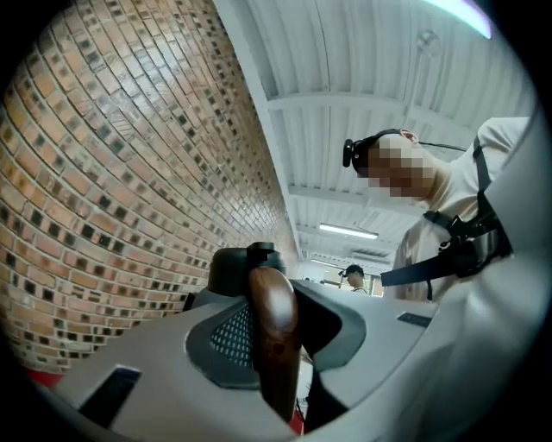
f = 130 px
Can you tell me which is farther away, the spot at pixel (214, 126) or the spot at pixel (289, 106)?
The spot at pixel (289, 106).
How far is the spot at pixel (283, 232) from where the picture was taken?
98.3 in.
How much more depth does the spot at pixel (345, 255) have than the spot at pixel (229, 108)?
156.4 in.
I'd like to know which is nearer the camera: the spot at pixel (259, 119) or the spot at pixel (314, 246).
The spot at pixel (259, 119).
